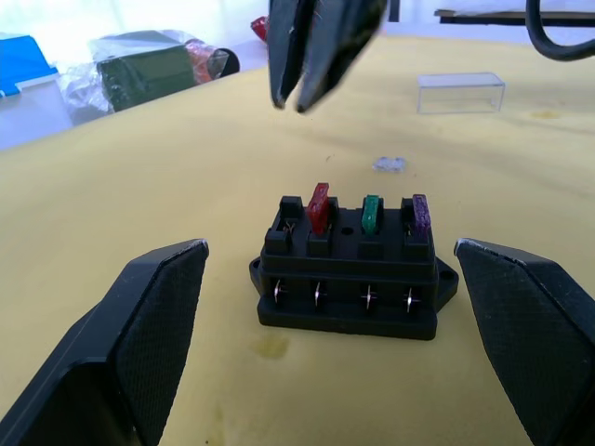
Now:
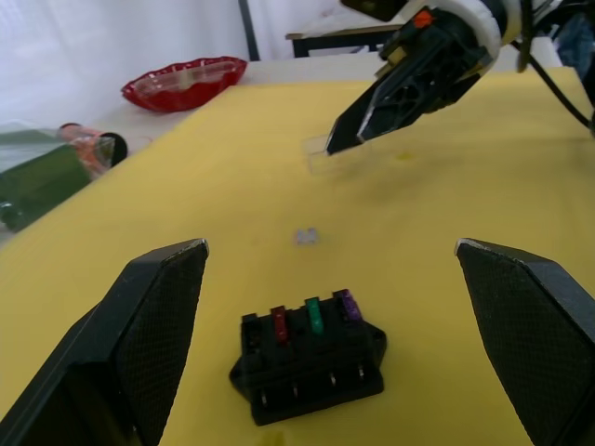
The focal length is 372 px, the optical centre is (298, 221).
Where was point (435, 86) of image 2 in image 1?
out of view
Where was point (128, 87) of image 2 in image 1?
[258, 21]
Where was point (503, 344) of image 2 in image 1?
on the gripper
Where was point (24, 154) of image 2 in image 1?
[144, 45]
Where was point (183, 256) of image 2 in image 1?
on the gripper
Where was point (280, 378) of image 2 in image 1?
[302, 273]
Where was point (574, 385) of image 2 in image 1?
on the gripper
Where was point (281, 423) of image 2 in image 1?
[288, 328]
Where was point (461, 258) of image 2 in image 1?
on the gripper
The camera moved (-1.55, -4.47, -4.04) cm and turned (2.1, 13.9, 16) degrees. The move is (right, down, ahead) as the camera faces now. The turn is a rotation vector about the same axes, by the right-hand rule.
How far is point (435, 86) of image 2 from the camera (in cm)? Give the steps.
Same point in image 1: out of view, so can't triangulate
Depth ~ 24.1 cm
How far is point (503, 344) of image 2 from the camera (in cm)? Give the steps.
Same point in image 1: it moves with the camera, so can't triangulate
Depth ~ 7.9 cm
